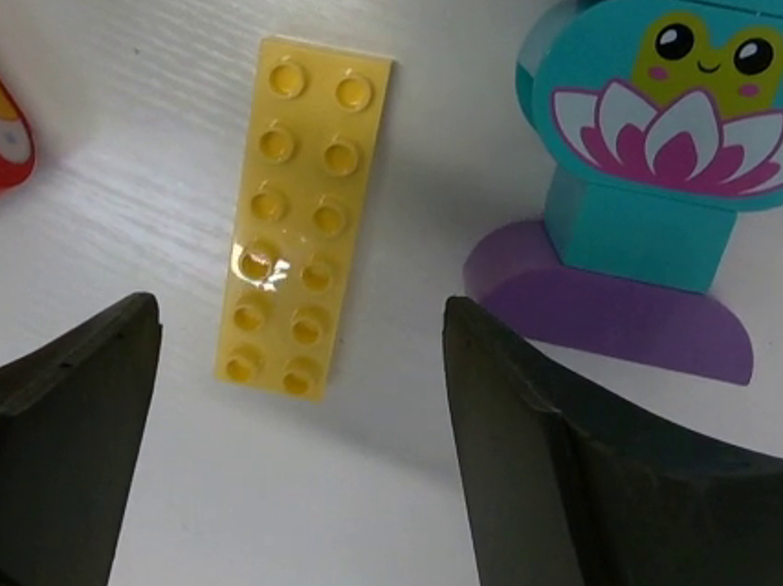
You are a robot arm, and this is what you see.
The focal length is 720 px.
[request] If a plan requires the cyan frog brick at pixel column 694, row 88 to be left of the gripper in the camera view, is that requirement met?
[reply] No.
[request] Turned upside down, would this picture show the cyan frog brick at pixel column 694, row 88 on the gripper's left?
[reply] Yes.
